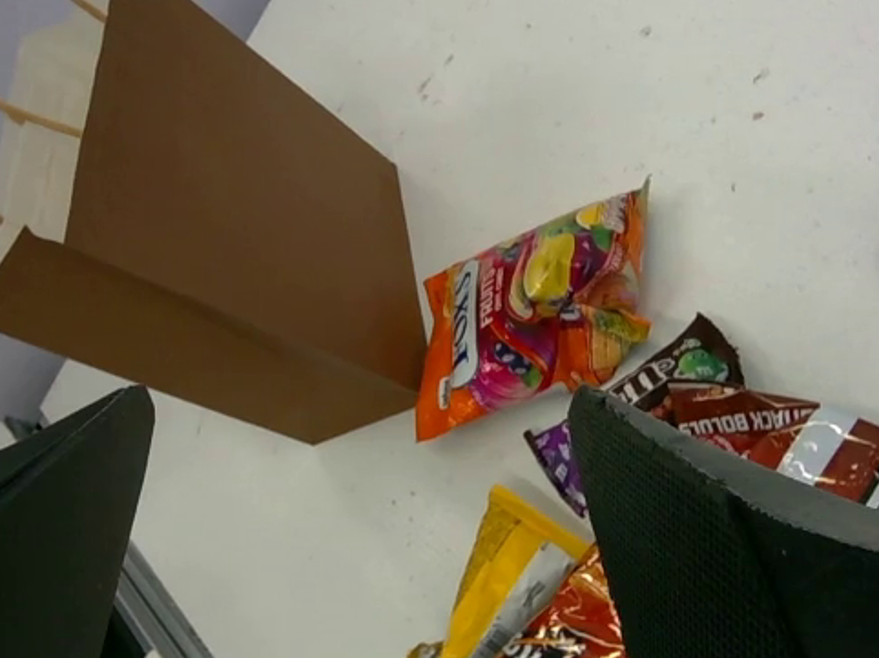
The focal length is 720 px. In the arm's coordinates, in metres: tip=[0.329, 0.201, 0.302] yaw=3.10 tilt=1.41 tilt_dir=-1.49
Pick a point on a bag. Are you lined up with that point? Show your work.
Bag: at (205, 243)
Going straight down, the gripper lands at: (716, 556)
Error right in the image ≈ -0.164 m
Error up in the image ≈ 0.144 m
Image right, in the arm's axes = (cos(yaw), sin(yaw)) = (cos(3.10), sin(3.10)) = (-0.999, 0.042)
Image up, in the arm's axes = (-sin(yaw), cos(yaw)) = (-0.042, -0.999)
Move = error right · image right + error up · image up = -0.164 · (-0.999, 0.042) + 0.144 · (-0.042, -0.999) = (0.158, -0.151) m
Target = tip + move = (0.329, 0.201) + (0.158, -0.151) = (0.487, 0.050) m
Distance to move = √(0.158² + (-0.151)²) = 0.219 m
Lined up (within 0.02 m)? 0.219 ≥ 0.02, so no
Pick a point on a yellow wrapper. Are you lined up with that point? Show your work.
Yellow wrapper: at (520, 562)
Going straight down, the gripper lands at: (716, 556)
Error right in the image ≈ -0.093 m
Error up in the image ≈ 0.003 m
Image right, in the arm's axes = (cos(yaw), sin(yaw)) = (cos(3.10), sin(3.10)) = (-0.999, 0.042)
Image up, in the arm's axes = (-sin(yaw), cos(yaw)) = (-0.042, -0.999)
Move = error right · image right + error up · image up = -0.093 · (-0.999, 0.042) + 0.003 · (-0.042, -0.999) = (0.093, -0.007) m
Target = tip + move = (0.329, 0.201) + (0.093, -0.007) = (0.422, 0.194) m
Distance to move = √(0.093² + (-0.007)²) = 0.093 m
Lined up (within 0.02 m)? 0.093 ≥ 0.02, so no
